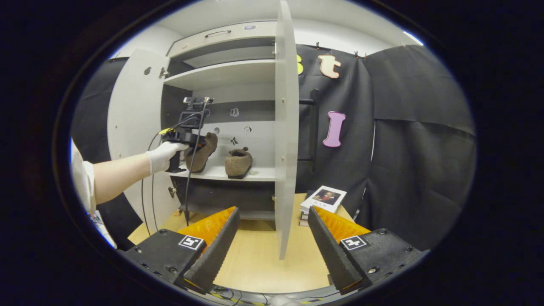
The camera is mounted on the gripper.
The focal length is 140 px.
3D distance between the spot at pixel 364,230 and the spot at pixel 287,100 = 17.9 cm
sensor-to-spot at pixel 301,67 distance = 81.1 cm
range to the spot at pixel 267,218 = 48.4 cm
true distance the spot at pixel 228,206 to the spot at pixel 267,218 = 19.1 cm
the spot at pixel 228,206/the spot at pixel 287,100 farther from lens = The spot at pixel 228,206
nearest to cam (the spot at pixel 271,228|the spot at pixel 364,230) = The spot at pixel 364,230
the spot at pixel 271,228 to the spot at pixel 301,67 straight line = 120.7 cm
